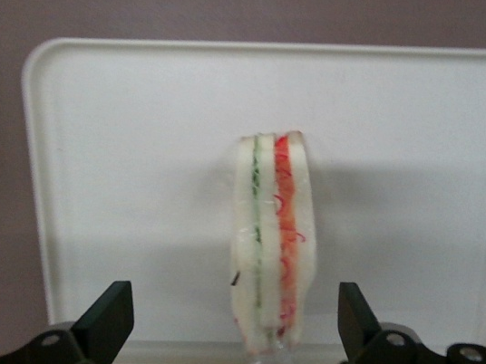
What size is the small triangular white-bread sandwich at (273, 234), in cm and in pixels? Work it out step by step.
True span ≈ 15.2 cm
Opposite edges: (273, 134), (273, 350)
Apparent span = 350 − 134 = 216 px
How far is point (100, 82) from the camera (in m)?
0.259
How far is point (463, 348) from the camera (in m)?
0.098
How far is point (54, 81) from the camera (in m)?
0.258
